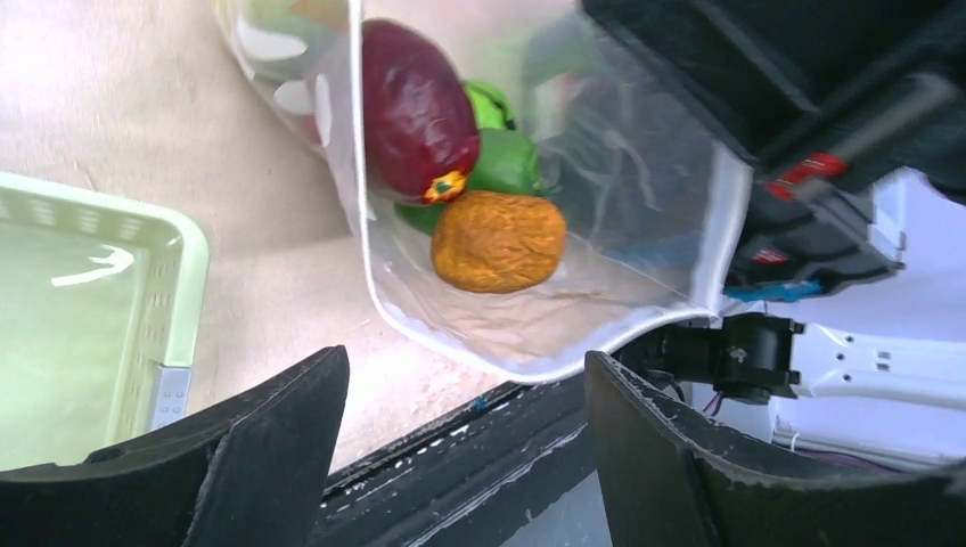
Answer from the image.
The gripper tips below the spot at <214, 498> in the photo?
no

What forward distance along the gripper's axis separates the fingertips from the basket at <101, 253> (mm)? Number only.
98

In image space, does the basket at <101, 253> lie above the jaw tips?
yes

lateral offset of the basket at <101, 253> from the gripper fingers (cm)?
19.6 to the left

